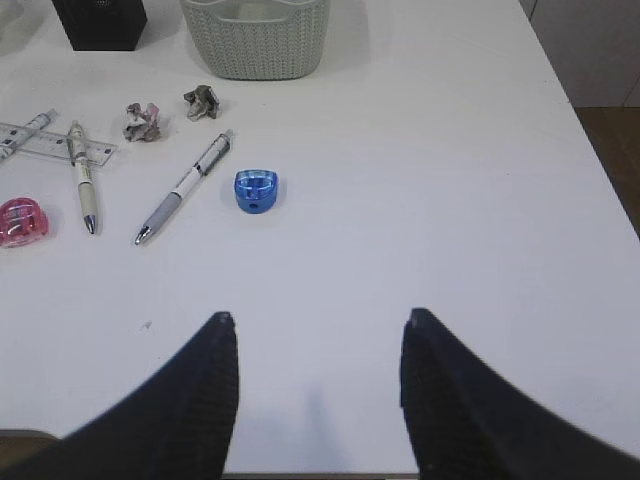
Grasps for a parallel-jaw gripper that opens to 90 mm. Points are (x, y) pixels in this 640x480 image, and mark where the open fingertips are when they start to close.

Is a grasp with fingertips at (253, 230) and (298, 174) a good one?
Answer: No

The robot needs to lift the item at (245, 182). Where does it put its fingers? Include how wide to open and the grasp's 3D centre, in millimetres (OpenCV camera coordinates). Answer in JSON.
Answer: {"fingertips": [[224, 194], [289, 194]], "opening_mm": 58, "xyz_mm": [-57, -23, 433]}

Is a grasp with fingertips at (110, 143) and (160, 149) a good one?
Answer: No

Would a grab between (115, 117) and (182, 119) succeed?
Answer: Yes

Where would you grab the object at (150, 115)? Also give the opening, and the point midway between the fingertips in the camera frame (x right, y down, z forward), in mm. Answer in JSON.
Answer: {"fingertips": [[124, 159], [156, 99]], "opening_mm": 89, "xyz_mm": [-176, -91, 483]}

